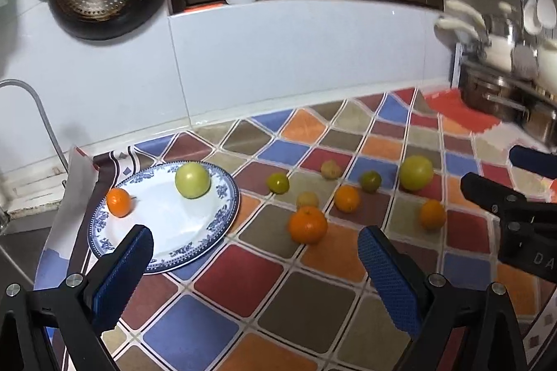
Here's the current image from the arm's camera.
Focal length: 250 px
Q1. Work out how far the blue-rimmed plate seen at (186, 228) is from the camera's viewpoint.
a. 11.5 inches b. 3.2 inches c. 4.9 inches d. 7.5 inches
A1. a. 11.5 inches

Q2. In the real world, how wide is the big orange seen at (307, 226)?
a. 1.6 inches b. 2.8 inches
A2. a. 1.6 inches

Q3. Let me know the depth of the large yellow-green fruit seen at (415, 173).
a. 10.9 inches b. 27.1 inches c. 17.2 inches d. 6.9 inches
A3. a. 10.9 inches

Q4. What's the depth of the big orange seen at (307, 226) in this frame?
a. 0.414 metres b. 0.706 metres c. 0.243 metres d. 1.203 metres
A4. c. 0.243 metres

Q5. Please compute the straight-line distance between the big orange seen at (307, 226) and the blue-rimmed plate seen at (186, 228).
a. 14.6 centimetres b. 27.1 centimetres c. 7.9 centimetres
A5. a. 14.6 centimetres

